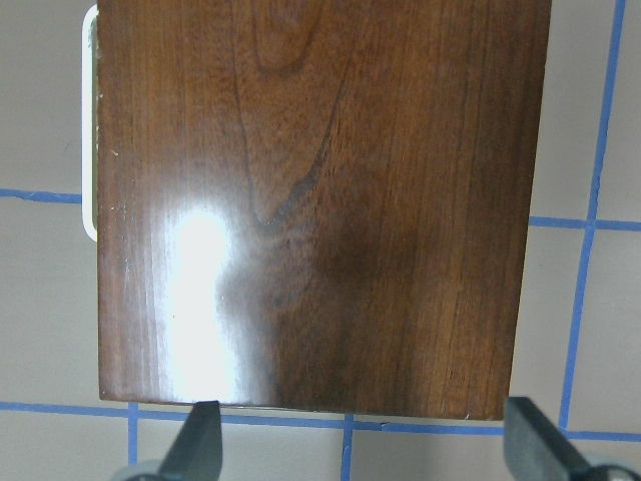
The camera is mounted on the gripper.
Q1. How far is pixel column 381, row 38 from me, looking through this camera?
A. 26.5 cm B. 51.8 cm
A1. A

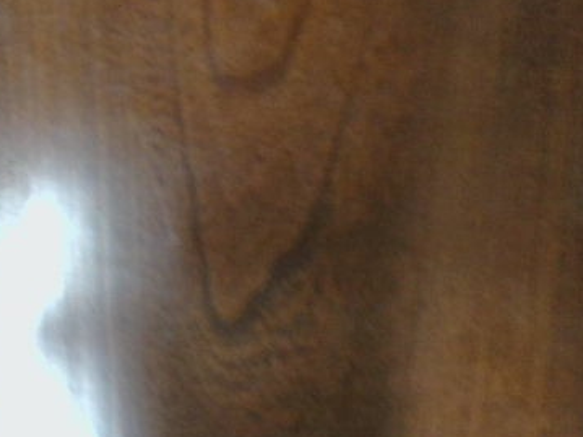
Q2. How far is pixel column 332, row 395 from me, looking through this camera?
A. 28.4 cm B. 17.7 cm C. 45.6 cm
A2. A

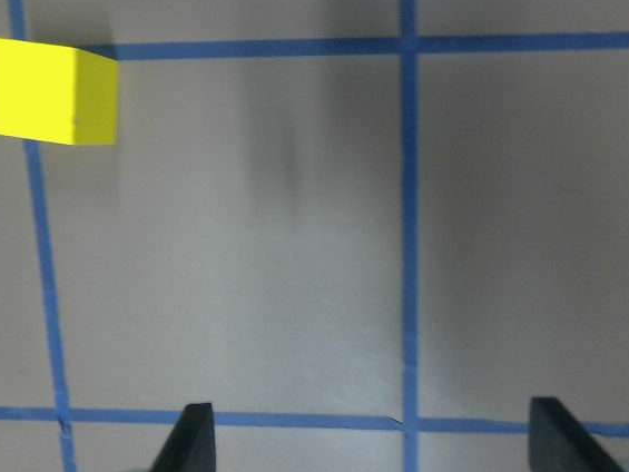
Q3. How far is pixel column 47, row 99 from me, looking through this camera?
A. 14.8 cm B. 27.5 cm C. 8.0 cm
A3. B

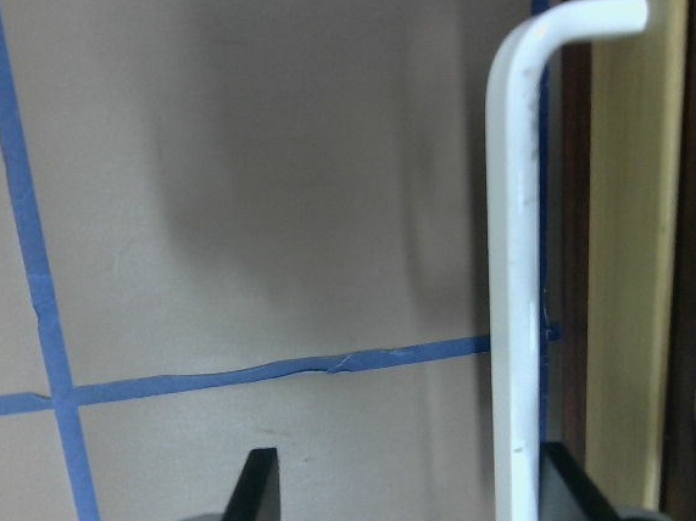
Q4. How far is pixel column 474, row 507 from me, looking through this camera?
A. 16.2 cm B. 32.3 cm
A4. B

